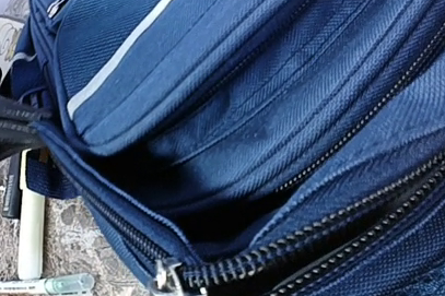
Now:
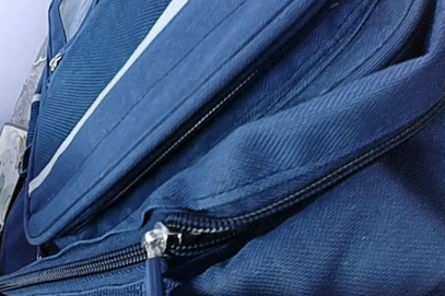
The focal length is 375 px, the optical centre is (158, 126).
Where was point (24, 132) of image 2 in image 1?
[20, 25]
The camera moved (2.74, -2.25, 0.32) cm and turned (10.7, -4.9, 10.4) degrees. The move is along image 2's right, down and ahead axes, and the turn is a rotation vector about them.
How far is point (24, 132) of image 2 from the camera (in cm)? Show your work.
In image 1: (20, 25)
Lens distortion: too large to triangulate
Estimated depth ≈ 48.8 cm
